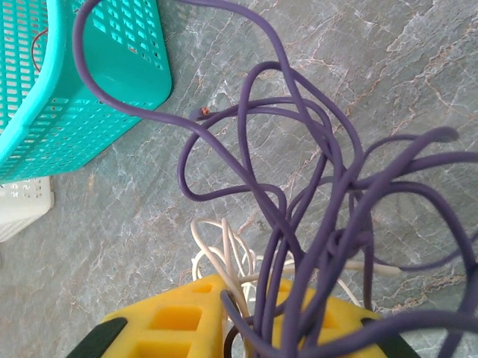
Compute the left/right, up/down and forward/back components of the move to the teal basket at (55,127), in the hand frame. Reply in plain English.
Relative to the gripper's fingertips, the teal basket at (55,127) is positioned 13.5 centimetres left, 1.3 centimetres up and 13.6 centimetres forward.
Check whether the white basket at (27,199) lies right of the TCP.
No
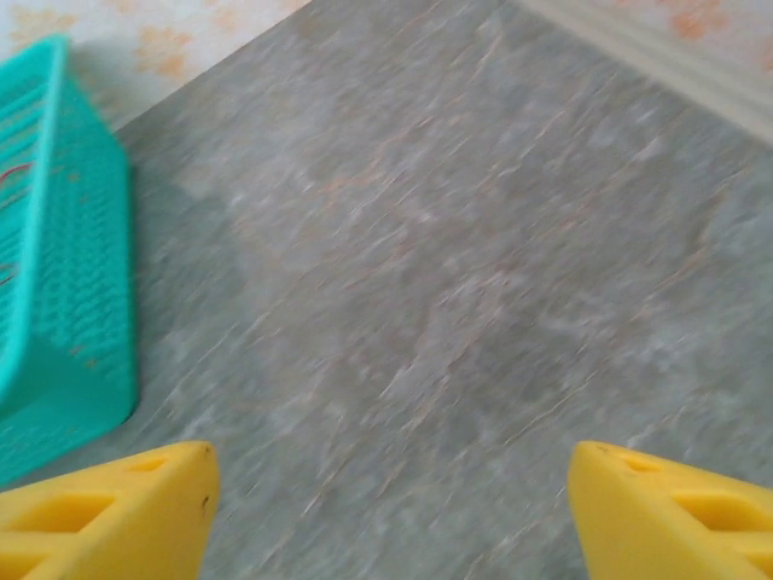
Check whether the teal basket at (68,373) lies right of the TCP.
No
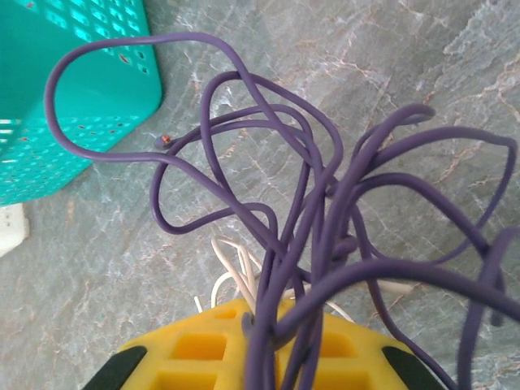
Check whether the white basket at (13,223) lies right of the TCP.
No
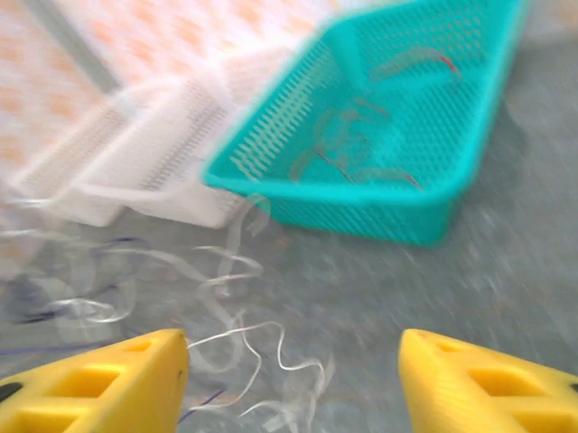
Check whether the teal basket at (362,144) lies right of the TCP.
Yes
